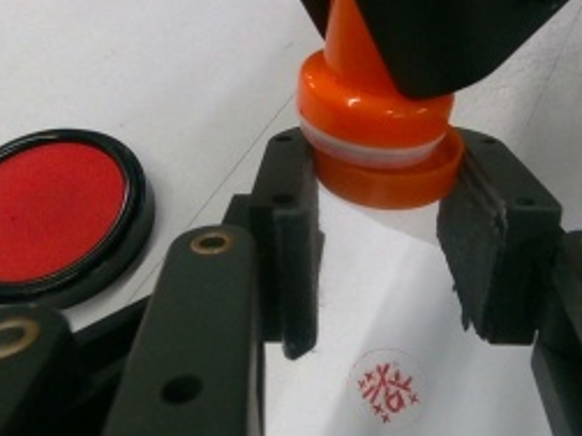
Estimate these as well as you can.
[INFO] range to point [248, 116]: 20.8 cm
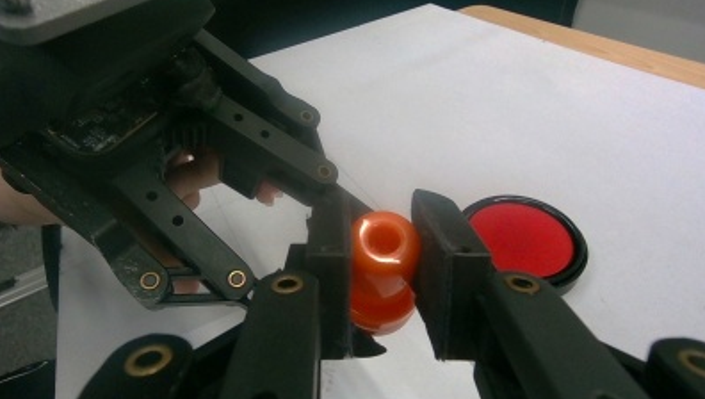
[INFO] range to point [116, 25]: 7.9 cm
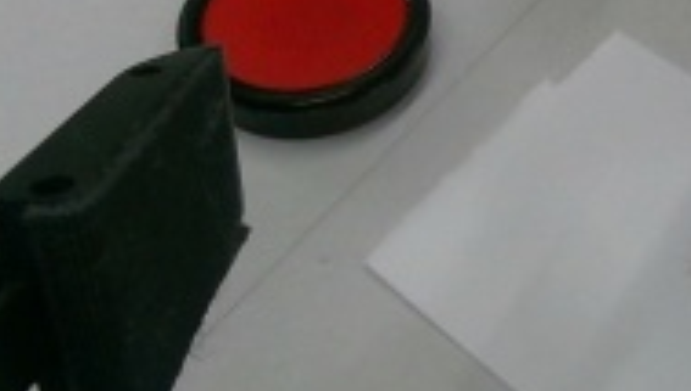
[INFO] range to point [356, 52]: 21.1 cm
